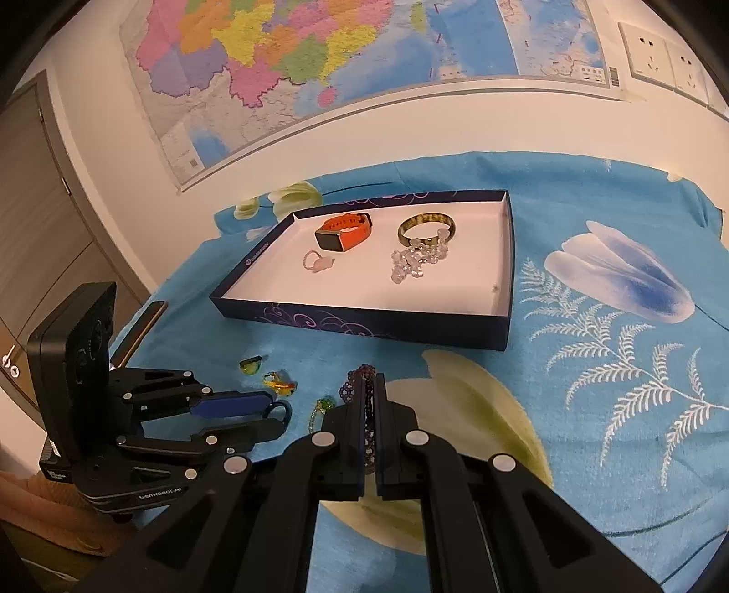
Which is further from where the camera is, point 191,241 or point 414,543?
point 191,241

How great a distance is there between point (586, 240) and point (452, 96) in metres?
0.251

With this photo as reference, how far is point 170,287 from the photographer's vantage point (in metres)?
0.449

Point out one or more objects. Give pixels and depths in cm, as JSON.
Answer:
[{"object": "blue flowered cloth", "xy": [592, 319], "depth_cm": 15.0}]

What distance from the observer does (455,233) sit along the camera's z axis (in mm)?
268

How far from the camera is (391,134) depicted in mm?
349

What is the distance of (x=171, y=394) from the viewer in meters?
0.157

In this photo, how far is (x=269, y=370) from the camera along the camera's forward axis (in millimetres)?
218

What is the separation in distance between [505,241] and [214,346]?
0.311m

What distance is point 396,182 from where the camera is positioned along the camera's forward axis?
0.377 metres

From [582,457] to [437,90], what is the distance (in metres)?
0.415

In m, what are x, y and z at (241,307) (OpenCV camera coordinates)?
(-0.125, -0.008, 0.261)

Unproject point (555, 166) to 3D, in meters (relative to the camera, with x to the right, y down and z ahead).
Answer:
(0.251, -0.197, 0.267)

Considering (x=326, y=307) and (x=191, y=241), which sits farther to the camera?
(x=191, y=241)

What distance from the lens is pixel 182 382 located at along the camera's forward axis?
0.578ft

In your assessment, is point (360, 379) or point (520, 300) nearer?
point (360, 379)

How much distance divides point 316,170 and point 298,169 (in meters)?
0.037

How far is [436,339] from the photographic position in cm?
17.9
